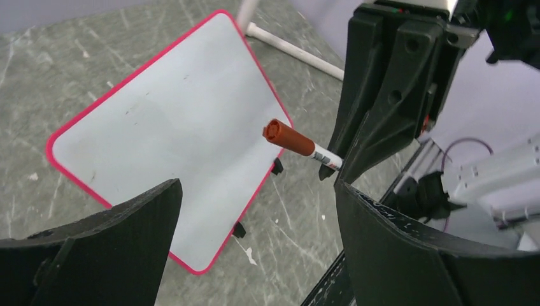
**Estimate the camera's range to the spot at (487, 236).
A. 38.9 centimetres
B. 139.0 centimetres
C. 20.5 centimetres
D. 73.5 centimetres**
D. 73.5 centimetres

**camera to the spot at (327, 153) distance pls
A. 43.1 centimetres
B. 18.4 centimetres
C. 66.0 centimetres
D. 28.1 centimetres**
B. 18.4 centimetres

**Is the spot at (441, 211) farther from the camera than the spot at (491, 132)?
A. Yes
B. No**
B. No

